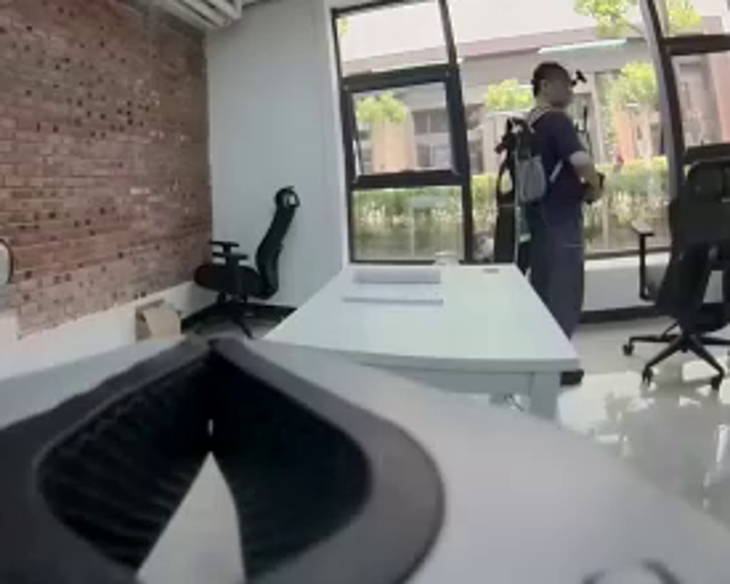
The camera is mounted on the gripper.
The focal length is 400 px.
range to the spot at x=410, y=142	3171 mm.
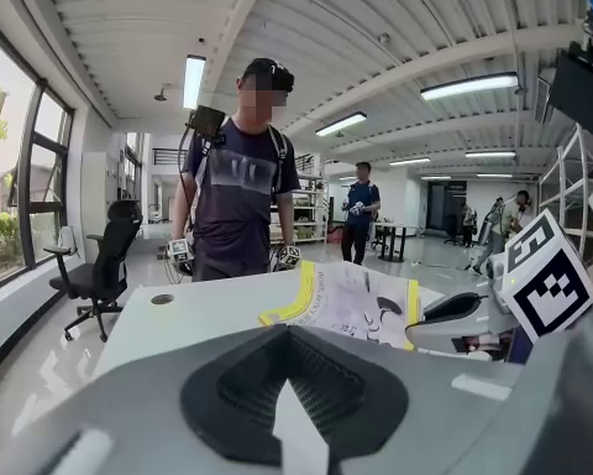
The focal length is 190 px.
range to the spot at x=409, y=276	2812 mm.
